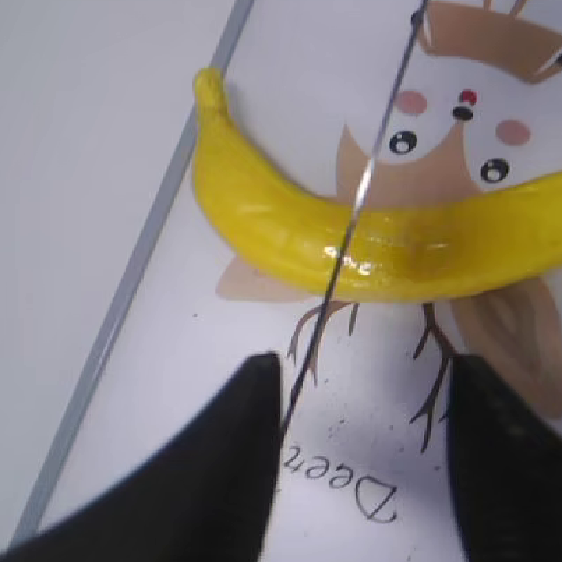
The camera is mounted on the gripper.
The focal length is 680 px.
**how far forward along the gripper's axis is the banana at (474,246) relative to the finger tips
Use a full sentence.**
In the gripper's forward direction, the gap from the tips to the banana at (474,246) measures 117 mm.

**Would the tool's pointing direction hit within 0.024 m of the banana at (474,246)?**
Nope.

